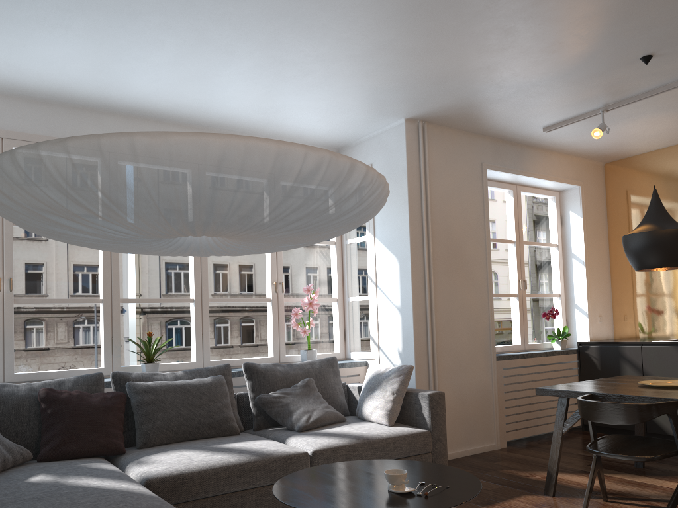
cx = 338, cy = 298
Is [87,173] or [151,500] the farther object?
[151,500]

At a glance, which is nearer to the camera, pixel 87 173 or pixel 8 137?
pixel 87 173

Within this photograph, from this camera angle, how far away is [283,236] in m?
2.12

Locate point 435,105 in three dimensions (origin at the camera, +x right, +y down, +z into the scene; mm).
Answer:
(738, -1477, 4487)

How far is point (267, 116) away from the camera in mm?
4583

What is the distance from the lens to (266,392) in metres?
4.18

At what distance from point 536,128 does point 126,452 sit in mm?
4165

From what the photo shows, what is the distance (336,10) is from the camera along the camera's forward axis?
309cm

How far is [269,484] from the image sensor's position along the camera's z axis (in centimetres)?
325

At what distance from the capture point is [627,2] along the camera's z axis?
10.2 feet

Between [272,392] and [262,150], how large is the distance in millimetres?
2750

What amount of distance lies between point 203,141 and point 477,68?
2863mm

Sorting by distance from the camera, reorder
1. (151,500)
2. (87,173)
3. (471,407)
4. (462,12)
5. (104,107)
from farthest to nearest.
1. (471,407)
2. (104,107)
3. (462,12)
4. (151,500)
5. (87,173)

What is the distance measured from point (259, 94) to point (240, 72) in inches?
15.0

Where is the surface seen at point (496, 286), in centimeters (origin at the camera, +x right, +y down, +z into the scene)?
(1329, -95, 4929)

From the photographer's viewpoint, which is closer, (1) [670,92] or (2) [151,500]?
(2) [151,500]

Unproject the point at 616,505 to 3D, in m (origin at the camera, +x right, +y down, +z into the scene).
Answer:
(1.65, 1.23, 3.48)

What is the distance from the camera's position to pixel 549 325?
164 ft

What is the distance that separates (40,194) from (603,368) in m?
5.29

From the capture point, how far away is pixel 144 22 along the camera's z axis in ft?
10.3

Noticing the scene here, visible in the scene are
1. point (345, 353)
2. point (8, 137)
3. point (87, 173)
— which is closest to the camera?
point (87, 173)

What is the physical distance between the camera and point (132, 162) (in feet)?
5.09

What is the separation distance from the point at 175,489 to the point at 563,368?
162 inches
